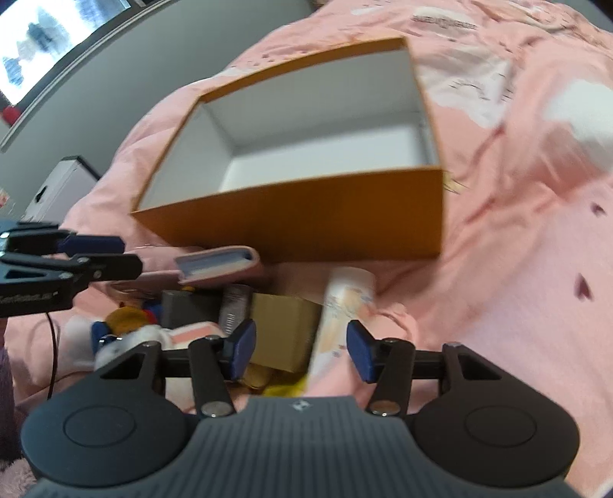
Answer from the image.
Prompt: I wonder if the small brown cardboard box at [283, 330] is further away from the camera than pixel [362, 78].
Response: No.

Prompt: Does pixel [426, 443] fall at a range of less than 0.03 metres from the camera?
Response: No.

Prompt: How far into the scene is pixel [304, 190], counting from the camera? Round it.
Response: 19 centimetres.

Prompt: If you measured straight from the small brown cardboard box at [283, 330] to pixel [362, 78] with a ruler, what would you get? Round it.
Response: 30 centimetres.

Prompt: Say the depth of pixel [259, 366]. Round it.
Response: 22 centimetres.

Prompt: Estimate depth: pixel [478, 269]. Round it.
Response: 19 centimetres.

